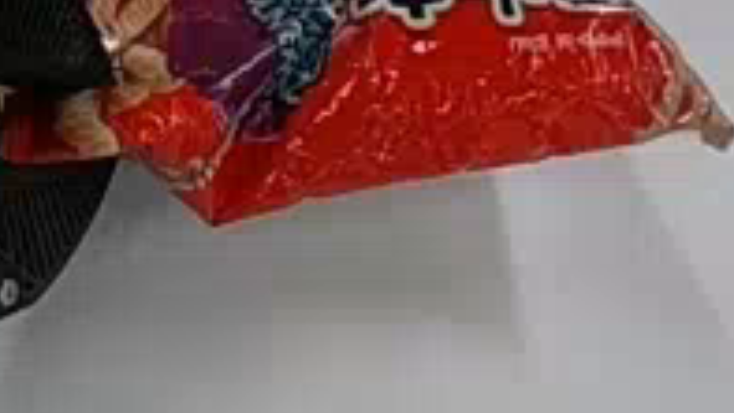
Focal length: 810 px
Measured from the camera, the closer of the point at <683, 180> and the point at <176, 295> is the point at <176, 295>.
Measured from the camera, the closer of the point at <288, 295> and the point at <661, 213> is the point at <288, 295>.
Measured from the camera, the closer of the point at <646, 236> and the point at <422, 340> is the point at <422, 340>.
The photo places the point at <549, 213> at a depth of 29.2 cm.
